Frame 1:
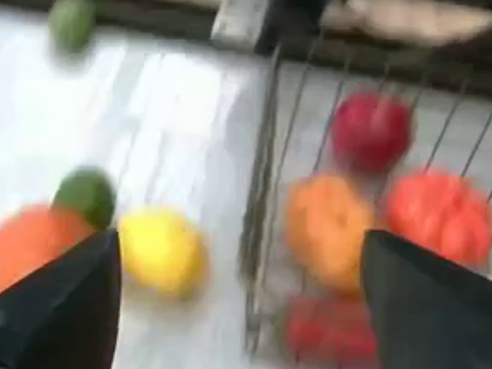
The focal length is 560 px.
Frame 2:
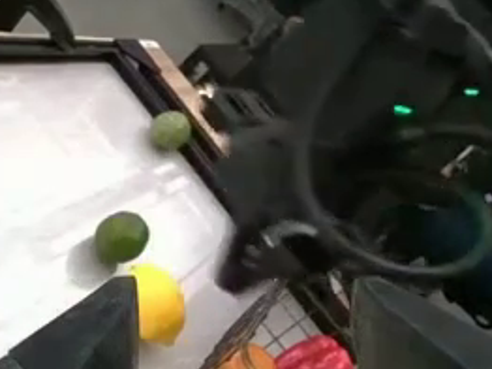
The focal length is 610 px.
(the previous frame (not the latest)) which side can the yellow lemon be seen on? Left
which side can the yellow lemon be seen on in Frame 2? Left
